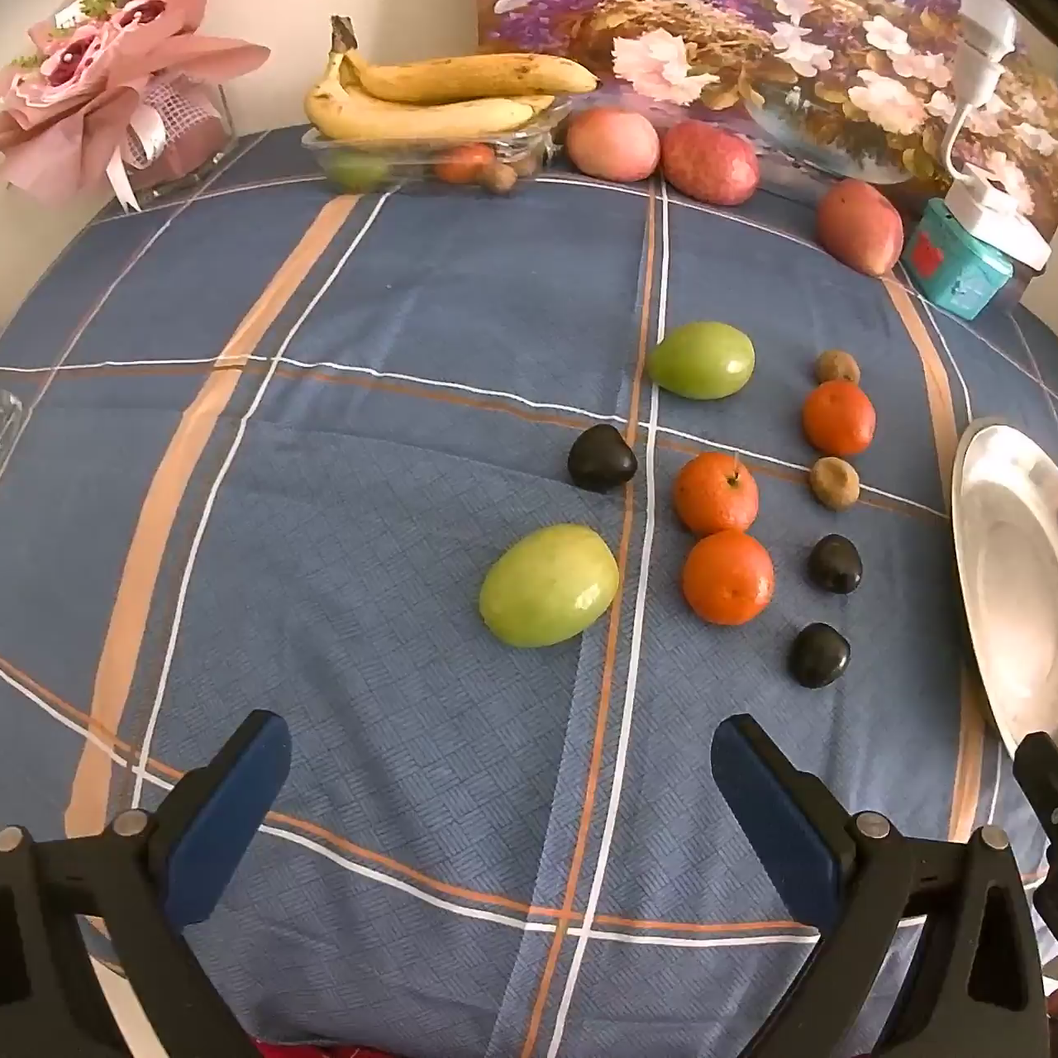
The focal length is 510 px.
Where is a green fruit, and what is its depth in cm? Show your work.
Position in the image: (554, 582)
Opposite edges: (489, 629), (606, 545)
Size in pixels = √((606 - 489)² + (629 - 545)²) = 144 px
Actual size ≈ 4.8 cm
Distance from the camera = focal length × actual size / size in pixels = 510 × 4.8 / 144 = 17.0 cm
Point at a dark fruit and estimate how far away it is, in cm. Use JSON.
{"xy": [820, 653], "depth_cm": 16.7}
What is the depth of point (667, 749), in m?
0.172
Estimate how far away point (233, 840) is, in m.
0.072
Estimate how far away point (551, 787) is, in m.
0.168
